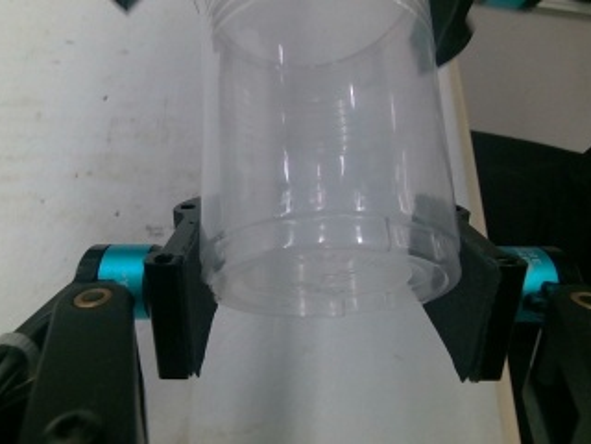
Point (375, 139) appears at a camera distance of 79 millimetres.
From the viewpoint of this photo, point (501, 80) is 1138 millimetres away.
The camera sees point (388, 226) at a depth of 76 millimetres.
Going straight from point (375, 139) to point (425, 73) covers 21 millimetres.
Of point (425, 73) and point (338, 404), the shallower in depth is point (425, 73).
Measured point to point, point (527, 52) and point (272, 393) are 1345 millimetres apart.
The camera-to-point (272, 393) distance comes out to 176 millimetres.
